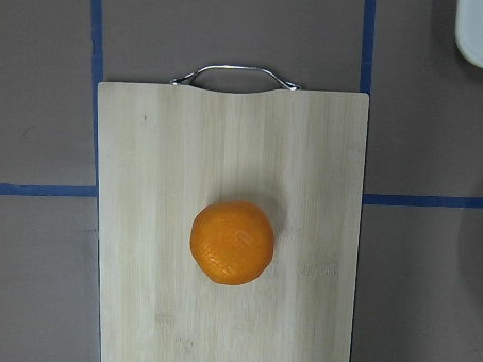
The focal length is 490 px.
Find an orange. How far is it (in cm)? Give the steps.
Position in the image: (230, 242)
Edges: (189, 242), (275, 242)
Apparent size = 275 - 189 = 86 px
Actual size ≈ 6.9 cm
Distance = focal length × actual size / apparent size = 490 × 6.9 / 86 = 39.3 cm
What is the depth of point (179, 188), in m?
0.452
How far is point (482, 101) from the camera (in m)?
0.443
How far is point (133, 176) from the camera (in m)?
0.452
